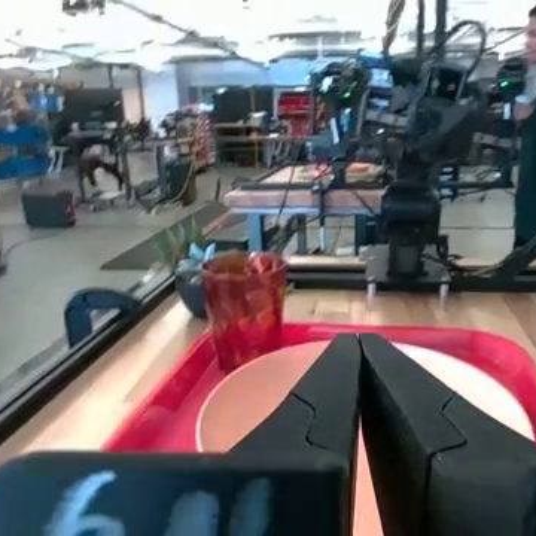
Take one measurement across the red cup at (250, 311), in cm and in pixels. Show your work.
True size ≈ 7.6 cm
Edges: (207, 311), (282, 311)
Size in pixels = 282 - 207 = 75 px
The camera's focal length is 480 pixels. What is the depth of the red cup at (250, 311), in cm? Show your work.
Depth = focal length · true size / size in pixels = 480 · 7.6 / 75 = 48.6 cm
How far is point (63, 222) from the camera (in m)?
4.97
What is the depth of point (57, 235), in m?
4.63
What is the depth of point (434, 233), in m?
0.73
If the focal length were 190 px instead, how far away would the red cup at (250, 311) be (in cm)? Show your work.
Depth = focal length · true size / size in pixels = 190 · 7.6 / 75 = 19.3 cm
